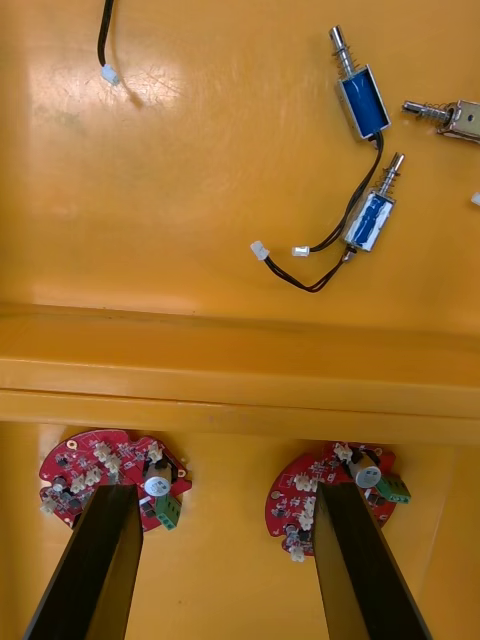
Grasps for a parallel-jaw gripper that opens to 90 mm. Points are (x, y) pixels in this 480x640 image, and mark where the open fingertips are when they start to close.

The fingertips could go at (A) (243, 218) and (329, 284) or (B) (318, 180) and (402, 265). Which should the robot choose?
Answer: B

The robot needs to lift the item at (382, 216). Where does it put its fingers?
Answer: [[334, 193], [386, 254]]

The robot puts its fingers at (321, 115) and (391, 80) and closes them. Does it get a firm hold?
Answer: Yes

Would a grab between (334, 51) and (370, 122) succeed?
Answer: No

